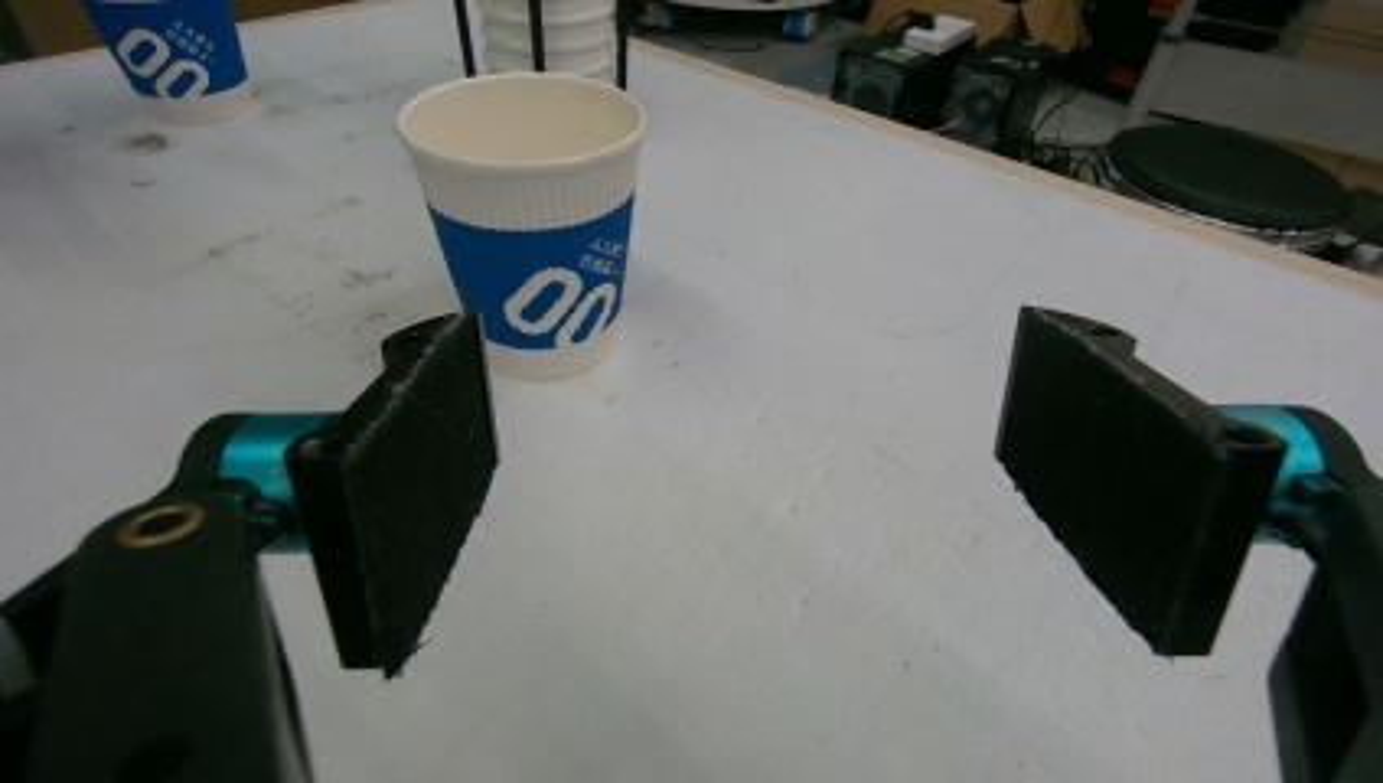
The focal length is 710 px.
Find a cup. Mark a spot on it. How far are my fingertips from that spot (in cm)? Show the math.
Where the fingertips would meet: at (747, 432), depth ≈ 11.2 cm
Cup: at (520, 138), depth ≈ 26.4 cm
Ahead = object depth − fingertip depth = 26.4 − 11.2 = 15.2 cm
Right of the fingertips ≈ -7.2 cm
Down from the fingertips ≈ -10.0 cm
Straight-line distance = √(ahead² + right² + down²) = √(15.2² + (-7.2)² + (-10.0)²) = 19.6 cm
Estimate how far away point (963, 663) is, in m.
0.194
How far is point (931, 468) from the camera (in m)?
0.247
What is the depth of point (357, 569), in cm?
7.4
